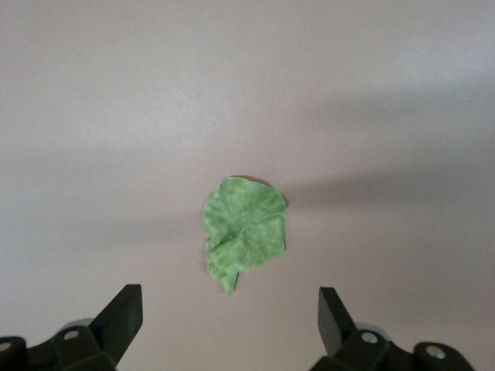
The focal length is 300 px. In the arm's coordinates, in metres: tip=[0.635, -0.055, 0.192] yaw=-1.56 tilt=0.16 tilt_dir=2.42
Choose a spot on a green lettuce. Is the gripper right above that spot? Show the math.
Green lettuce: pixel (244, 210)
Spot straight below the gripper: (258, 208)
Gap right in the image ≈ -0.017 m
Gap up in the image ≈ -0.003 m
Image right, in the arm's axes = (cos(yaw), sin(yaw)) = (cos(-1.56), sin(-1.56)) = (0.011, -1.000)
Image up, in the arm's axes = (-sin(yaw), cos(yaw)) = (1.000, 0.011)
Move = gap right × image right + gap up × image up = -0.017 × (0.011, -1.000) + (-0.003) × (1.000, 0.011) = (-0.003, 0.017) m
Goal = tip + move = (0.635, -0.055) + (-0.003, 0.017) = (0.632, -0.038) m
Distance to move = √((-0.003)² + 0.017²) = 0.017 m
Lined up (within 0.02 m)? 0.017 < 0.02, so yes
